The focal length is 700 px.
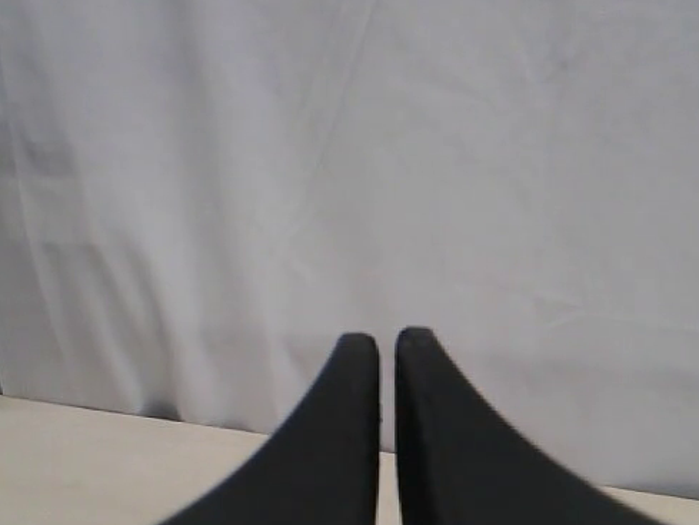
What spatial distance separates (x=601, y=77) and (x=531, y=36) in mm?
63

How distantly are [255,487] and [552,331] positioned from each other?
0.601 meters

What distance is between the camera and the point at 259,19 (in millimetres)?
595

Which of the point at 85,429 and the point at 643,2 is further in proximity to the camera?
the point at 85,429

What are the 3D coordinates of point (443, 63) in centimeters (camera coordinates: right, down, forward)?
(7.7, -16.3, 56.7)

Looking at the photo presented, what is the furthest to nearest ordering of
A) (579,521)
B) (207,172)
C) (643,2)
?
(207,172) > (643,2) > (579,521)

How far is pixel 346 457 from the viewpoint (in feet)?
0.255

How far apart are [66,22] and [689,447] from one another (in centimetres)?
68.9

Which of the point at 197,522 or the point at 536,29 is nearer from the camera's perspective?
the point at 197,522

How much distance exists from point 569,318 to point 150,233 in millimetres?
416

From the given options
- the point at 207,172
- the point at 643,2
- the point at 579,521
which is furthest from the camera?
the point at 207,172

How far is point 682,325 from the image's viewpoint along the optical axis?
23.71 inches

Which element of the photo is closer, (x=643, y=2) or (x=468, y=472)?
(x=468, y=472)

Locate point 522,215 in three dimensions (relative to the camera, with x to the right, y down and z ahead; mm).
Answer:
(148, -41, 601)

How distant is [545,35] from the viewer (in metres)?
0.537

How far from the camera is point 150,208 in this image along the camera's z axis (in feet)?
2.323

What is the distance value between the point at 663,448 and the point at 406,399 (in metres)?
0.646

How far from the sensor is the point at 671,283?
590 mm

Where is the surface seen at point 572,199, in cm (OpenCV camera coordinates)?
(18.6, -5.3, 58.4)

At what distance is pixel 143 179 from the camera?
696 mm

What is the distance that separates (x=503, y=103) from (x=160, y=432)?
516mm

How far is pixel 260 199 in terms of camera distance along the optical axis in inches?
26.31

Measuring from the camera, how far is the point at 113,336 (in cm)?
79.7
